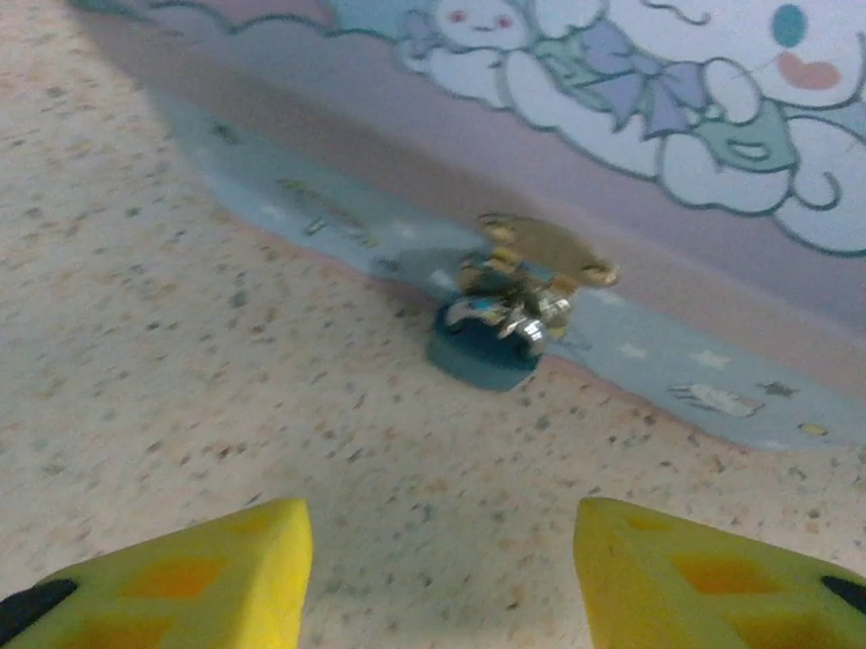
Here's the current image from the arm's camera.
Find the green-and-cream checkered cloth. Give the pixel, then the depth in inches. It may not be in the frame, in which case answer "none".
none
For this frame, decide whether the end effector is aligned with the small bluish padlock seen at x=487, y=352 to within 1.7 inches. Yes or no? It may not be in the frame, in which case answer "none".
Yes.
If I'm looking through this camera, how far away is the pastel cartoon tin seen at x=650, y=122? Answer in inches. It may not be in the frame, in which case answer "none".
~2.9 inches.
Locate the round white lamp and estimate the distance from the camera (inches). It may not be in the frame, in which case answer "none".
none
